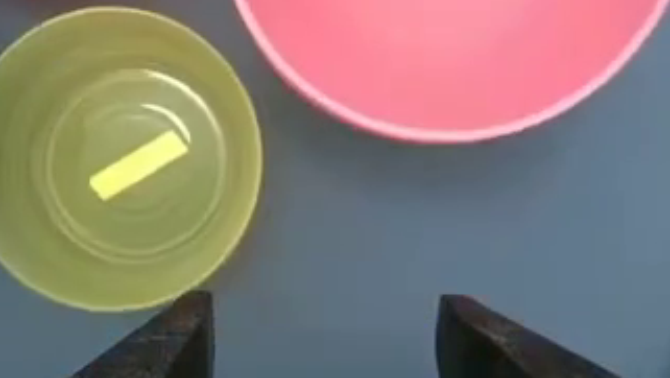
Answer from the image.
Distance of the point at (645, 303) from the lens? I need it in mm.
The depth is 307 mm.

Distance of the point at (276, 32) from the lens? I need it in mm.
216 mm, roughly.

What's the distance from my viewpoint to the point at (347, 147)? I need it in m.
I'd say 0.298 m.

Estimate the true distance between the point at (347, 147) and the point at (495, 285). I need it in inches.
Somewhere around 3.5 in.

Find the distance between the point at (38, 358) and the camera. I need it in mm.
The camera is 288 mm from the point at (38, 358).

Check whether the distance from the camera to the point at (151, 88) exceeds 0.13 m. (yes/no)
Yes.

